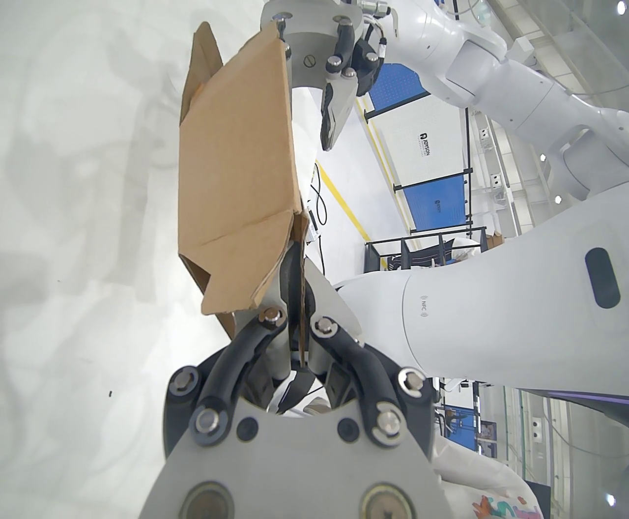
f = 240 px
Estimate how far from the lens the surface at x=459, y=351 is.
Roughly 36.5 cm.
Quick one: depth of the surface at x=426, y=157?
It's roughly 317.4 cm from the lens.
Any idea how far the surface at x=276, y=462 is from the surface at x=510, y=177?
approx 617.6 cm
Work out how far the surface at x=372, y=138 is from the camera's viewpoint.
That's 318.8 cm.
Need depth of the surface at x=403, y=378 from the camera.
About 7.2 cm.
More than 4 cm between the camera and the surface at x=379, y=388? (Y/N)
Y
